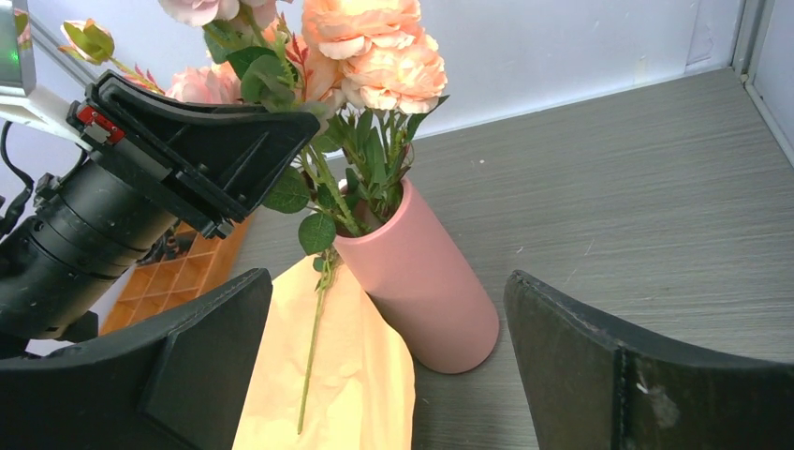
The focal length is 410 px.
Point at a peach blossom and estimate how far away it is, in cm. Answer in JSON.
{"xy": [348, 25], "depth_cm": 24.9}
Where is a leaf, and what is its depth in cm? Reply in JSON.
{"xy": [318, 227], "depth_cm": 33.6}
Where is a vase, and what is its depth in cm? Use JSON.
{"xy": [406, 262], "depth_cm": 35.9}
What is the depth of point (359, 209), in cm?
34.7
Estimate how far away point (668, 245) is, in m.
0.502
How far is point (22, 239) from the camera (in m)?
0.210
